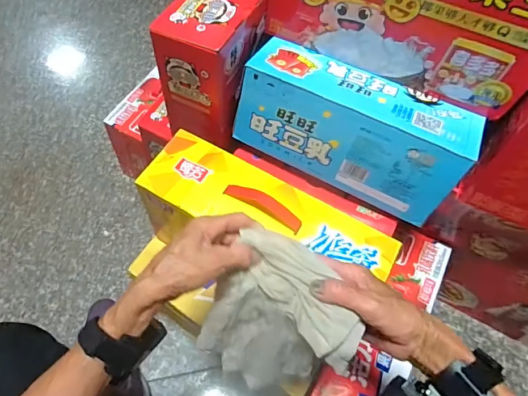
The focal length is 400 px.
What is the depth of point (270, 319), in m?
0.384
